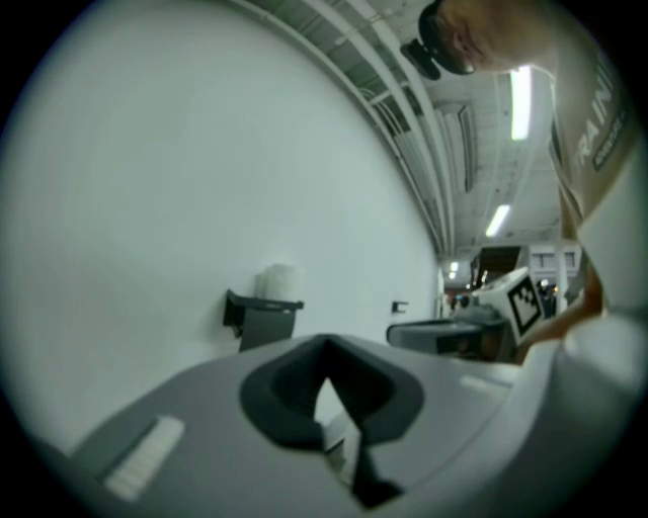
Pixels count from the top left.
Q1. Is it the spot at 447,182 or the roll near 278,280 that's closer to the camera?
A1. roll near 278,280

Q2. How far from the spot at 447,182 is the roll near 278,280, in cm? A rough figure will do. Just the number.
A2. 219

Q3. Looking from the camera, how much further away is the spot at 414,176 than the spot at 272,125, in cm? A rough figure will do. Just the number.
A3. 124

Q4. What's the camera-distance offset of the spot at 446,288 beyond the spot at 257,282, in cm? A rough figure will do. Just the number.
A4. 545

